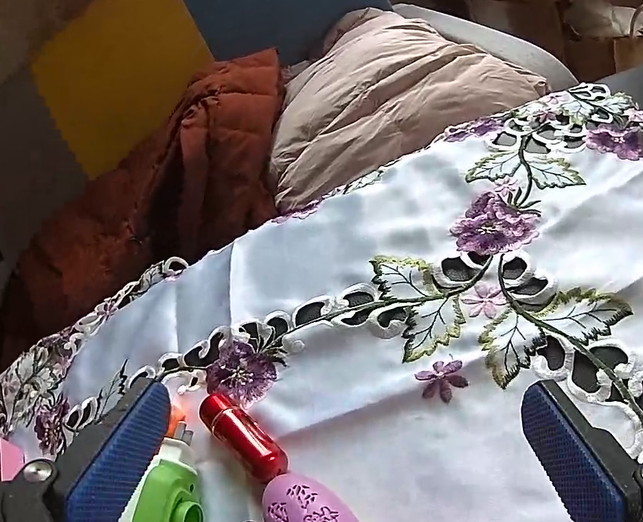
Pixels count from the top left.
Operator: Determine whether point [277, 167] is located at a distance greater than 75 cm from the camera.
Robot: No.
Operator: What distance is there between point [134, 372] and point [615, 33]?
Robot: 100.1 cm.
Operator: Tell me the distance from the viewpoint to point [590, 184].
Robot: 26.9 cm.
Operator: Checking: how far is point [567, 366] from my camera right now?
Robot: 19.7 cm.
Operator: what depth is point [134, 372] at
Robot: 33.4 cm.
Operator: Next: point [615, 33] or point [171, 284], which is closer to the camera?
Robot: Point [171, 284].
Operator: How far does point [240, 178] lie from the point of view of this shot?
Robot: 56.1 cm.
